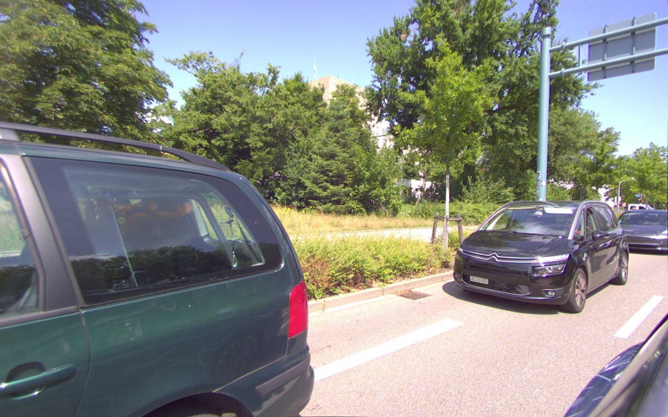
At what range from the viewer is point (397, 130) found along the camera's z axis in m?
8.61

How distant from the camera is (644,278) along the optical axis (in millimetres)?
7253

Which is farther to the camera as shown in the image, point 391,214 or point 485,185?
point 485,185

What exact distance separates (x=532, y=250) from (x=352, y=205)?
47.4ft

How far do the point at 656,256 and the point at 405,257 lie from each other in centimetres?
918

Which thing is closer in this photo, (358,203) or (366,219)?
(366,219)

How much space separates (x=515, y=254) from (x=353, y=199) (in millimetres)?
15095

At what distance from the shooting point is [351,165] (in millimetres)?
20537

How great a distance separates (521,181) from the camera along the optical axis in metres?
28.7

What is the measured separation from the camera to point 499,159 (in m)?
37.6

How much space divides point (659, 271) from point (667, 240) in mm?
4293

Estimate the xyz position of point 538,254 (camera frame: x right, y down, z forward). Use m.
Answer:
(2.96, 0.68, 4.91)

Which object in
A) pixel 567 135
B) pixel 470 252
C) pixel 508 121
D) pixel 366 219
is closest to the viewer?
pixel 470 252

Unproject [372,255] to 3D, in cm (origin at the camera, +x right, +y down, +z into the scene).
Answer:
(84, 96, 682)

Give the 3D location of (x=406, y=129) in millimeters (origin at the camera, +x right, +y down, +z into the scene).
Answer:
(1912, -1815, 8625)

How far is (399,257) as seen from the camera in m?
6.60

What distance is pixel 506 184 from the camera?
26571 millimetres

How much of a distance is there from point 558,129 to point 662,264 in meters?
28.0

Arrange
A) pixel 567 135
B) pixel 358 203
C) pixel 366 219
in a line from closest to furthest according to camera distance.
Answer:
pixel 366 219, pixel 358 203, pixel 567 135

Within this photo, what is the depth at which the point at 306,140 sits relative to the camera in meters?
24.1

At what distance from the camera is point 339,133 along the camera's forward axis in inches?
801

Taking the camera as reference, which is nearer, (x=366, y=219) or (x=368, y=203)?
(x=366, y=219)

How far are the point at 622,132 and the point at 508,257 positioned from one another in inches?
1617
